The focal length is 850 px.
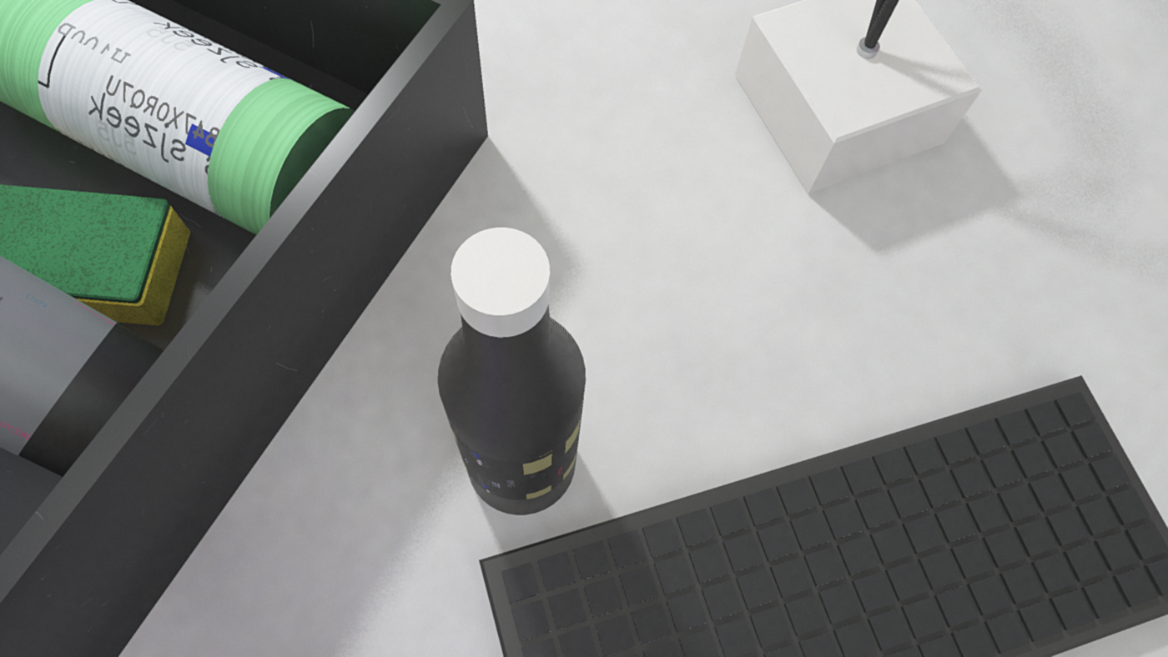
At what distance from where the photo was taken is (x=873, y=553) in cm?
44.6

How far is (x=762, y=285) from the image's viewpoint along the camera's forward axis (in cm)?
52.2

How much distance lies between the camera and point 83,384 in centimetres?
39.1

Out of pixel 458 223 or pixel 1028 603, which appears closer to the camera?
pixel 1028 603

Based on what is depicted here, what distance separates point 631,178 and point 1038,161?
10.68 inches

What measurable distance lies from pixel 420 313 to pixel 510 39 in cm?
21.3

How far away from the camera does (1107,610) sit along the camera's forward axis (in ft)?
1.433

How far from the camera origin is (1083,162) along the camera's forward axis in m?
0.567

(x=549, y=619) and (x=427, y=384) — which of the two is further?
(x=427, y=384)

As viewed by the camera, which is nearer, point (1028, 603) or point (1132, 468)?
point (1028, 603)

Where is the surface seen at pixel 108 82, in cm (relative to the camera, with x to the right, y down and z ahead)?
(-25.5, -13.2, 45.8)

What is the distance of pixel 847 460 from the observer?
46.6 cm

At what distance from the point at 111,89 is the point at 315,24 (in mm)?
124

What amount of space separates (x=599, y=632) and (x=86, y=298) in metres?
0.325

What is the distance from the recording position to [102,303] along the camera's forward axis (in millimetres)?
466

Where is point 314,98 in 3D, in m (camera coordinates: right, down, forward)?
(-0.146, -0.125, 0.464)

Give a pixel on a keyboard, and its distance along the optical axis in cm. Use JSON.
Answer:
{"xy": [866, 551], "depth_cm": 44.4}

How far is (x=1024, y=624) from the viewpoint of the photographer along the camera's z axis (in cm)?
43.4
